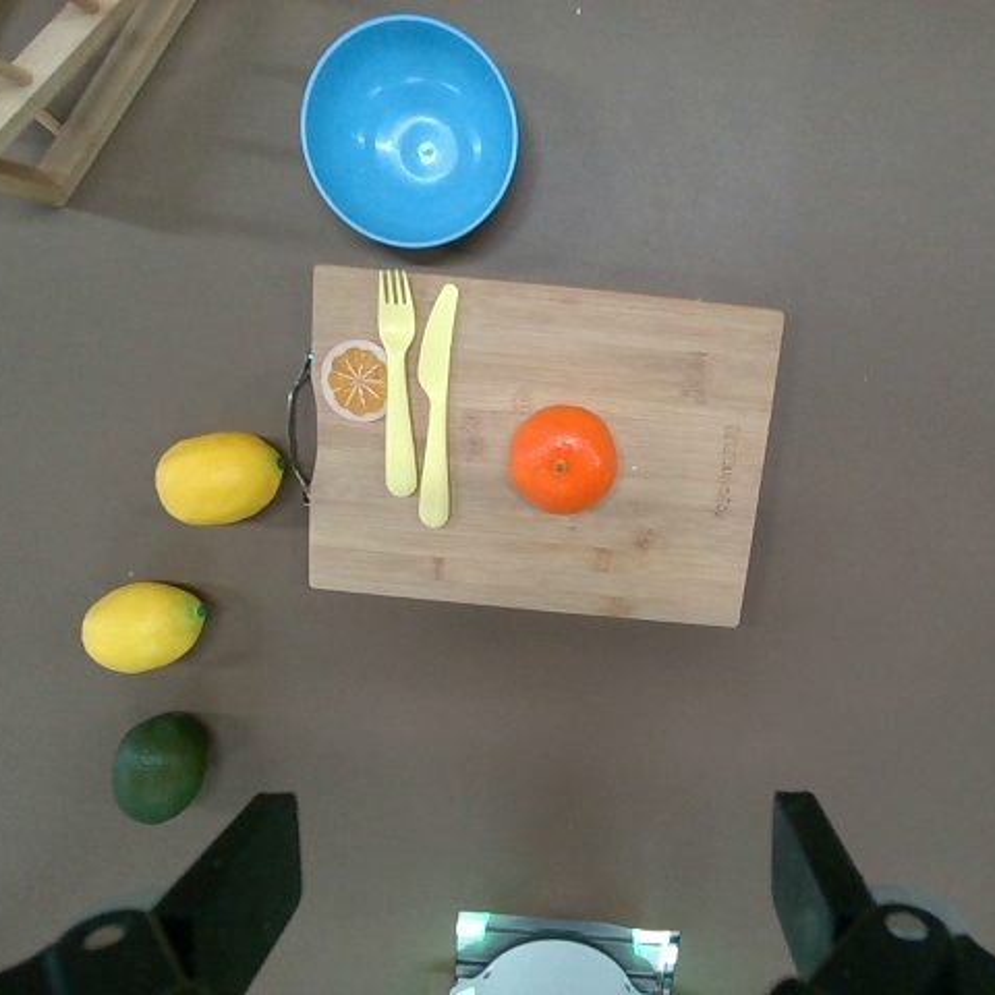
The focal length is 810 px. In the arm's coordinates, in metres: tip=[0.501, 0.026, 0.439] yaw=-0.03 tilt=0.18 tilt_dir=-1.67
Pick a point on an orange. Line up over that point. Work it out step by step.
Orange: at (562, 455)
Where the gripper would land: (580, 445)
Offset right in the picture ≈ -0.011 m
Offset up in the picture ≈ -0.005 m
Picture right, in the arm's axes = (cos(yaw), sin(yaw)) = (cos(-0.03), sin(-0.03)) = (1.000, -0.030)
Picture up, in the arm's axes = (-sin(yaw), cos(yaw)) = (0.030, 1.000)
Move = offset right × picture right + offset up × picture up = -0.011 × (1.000, -0.030) + (-0.005) × (0.030, 1.000) = (-0.011, -0.005) m
Goal = tip + move = (0.501, 0.026) + (-0.011, -0.005) = (0.490, 0.021) m
Length of the move = √((-0.011)² + (-0.005)²) = 0.012 m
Lined up before moving (within 0.02 m)? 0.012 < 0.02, so yes
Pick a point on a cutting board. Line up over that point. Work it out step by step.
Cutting board: at (676, 374)
Where the gripper would land: (580, 445)
Offset right in the picture ≈ 0.069 m
Offset up in the picture ≈ 0.040 m
Picture right, in the arm's axes = (cos(yaw), sin(yaw)) = (cos(-0.03), sin(-0.03)) = (1.000, -0.030)
Picture up, in the arm's axes = (-sin(yaw), cos(yaw)) = (0.030, 1.000)
Move = offset right × picture right + offset up × picture up = 0.069 × (1.000, -0.030) + 0.040 × (0.030, 1.000) = (0.070, 0.038) m
Goal = tip + move = (0.501, 0.026) + (0.070, 0.038) = (0.571, 0.064) m
Length of the move = √(0.070² + 0.038²) = 0.080 m
Lined up before moving (within 0.02 m)? 0.080 ≥ 0.02, so no
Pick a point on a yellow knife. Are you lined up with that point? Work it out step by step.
Yellow knife: at (438, 343)
Where the gripper would land: (580, 445)
Offset right in the picture ≈ -0.100 m
Offset up in the picture ≈ 0.065 m
Picture right, in the arm's axes = (cos(yaw), sin(yaw)) = (cos(-0.03), sin(-0.03)) = (1.000, -0.030)
Picture up, in the arm's axes = (-sin(yaw), cos(yaw)) = (0.030, 1.000)
Move = offset right × picture right + offset up × picture up = -0.100 × (1.000, -0.030) + 0.065 × (0.030, 1.000) = (-0.098, 0.068) m
Goal = tip + move = (0.501, 0.026) + (-0.098, 0.068) = (0.403, 0.094) m
Length of the move = √((-0.098)² + 0.068²) = 0.119 m
Lined up (within 0.02 m)? 0.119 ≥ 0.02, so no
